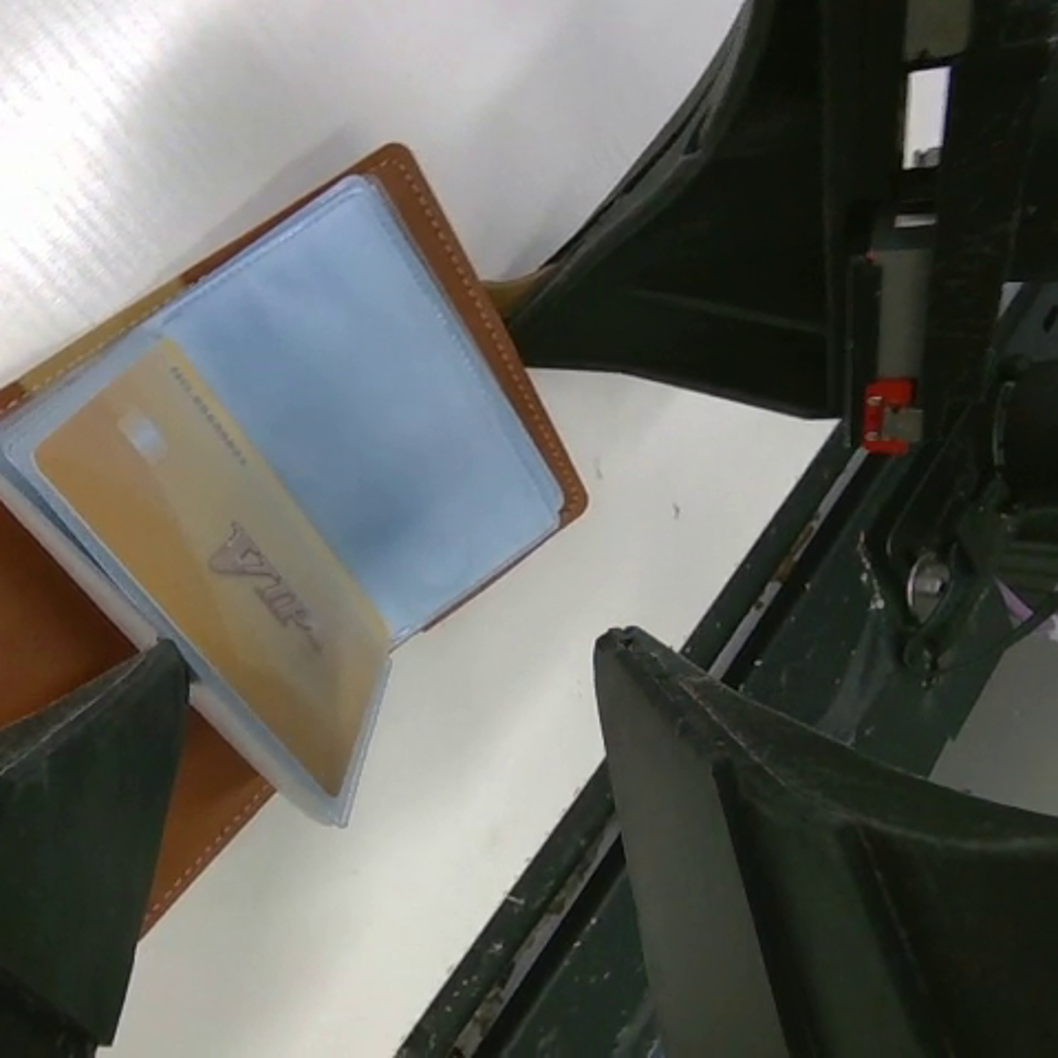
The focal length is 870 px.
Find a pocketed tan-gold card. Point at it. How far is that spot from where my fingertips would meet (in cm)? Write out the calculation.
Where the fingertips would meet: at (396, 648), depth ≈ 14.9 cm
Pocketed tan-gold card: at (155, 468), depth ≈ 15.9 cm
Ahead = object depth - fingertip depth = 15.9 - 14.9 = 1.0 cm
Right of the fingertips ≈ -4.5 cm
Down from the fingertips ≈ -3.2 cm
Total distance = sqrt(ahead^2 + right^2 + down^2) = sqrt(1.0^2 + (-4.5)^2 + (-3.2)^2) = 5.6 cm
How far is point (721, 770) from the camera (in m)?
0.088
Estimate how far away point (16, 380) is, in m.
0.172
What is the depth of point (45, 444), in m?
0.141
